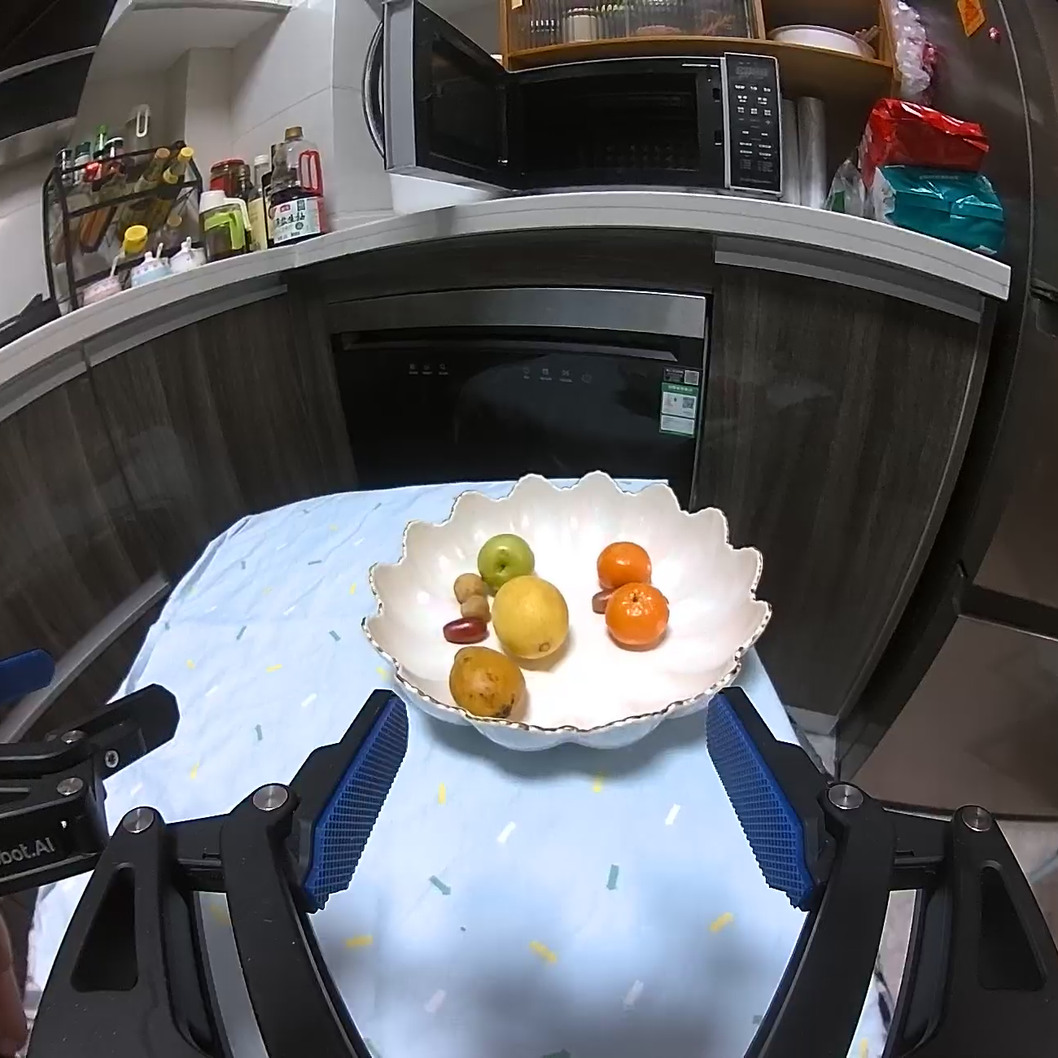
gripper opening for the yellow fruit @ (528, 604): 0.052 m
the yellow fruit @ (528, 604) z distance from camera: 0.338 m
real distance the green apple @ (505, 556) to the white bowl @ (600, 696): 0.139 m
